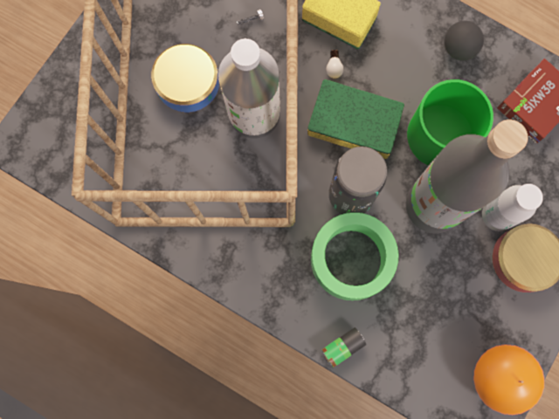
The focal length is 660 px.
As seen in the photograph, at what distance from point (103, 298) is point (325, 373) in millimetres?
560

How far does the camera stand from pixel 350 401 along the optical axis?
60.66 inches

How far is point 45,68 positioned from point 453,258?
0.598 metres

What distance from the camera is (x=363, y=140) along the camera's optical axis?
84.4 cm

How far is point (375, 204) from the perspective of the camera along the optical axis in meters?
0.855

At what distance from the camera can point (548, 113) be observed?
33.38 inches

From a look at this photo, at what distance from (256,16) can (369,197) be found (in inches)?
12.73

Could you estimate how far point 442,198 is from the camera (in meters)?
0.692

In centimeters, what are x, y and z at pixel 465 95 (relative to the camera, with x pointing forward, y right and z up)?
(82.4, 23.8, 14.5)

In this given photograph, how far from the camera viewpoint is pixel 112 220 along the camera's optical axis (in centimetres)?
82.0

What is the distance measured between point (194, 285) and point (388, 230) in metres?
0.254

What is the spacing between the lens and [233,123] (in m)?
0.848

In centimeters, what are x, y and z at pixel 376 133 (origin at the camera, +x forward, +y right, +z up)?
(84.5, 12.6, 9.9)

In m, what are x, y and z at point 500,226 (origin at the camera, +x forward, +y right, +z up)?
(0.818, 0.281, -0.022)

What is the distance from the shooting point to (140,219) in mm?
843

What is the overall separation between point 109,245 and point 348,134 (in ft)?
3.085

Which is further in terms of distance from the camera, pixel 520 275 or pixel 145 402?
pixel 145 402

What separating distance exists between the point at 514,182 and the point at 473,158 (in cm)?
27.4

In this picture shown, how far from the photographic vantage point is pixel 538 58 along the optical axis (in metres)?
0.892
